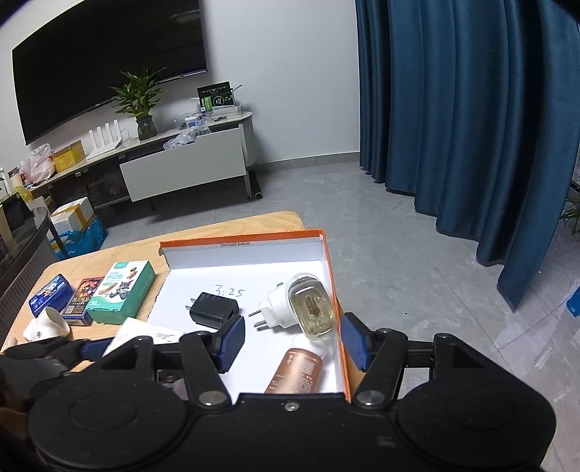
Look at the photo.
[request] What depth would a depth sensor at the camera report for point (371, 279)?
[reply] 890 mm
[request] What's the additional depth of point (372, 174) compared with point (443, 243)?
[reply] 523 mm
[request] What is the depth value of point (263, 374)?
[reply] 236 mm
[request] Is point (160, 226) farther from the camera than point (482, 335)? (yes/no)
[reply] yes
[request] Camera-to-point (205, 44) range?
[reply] 1153 mm
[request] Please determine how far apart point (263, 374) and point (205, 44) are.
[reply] 1680 mm
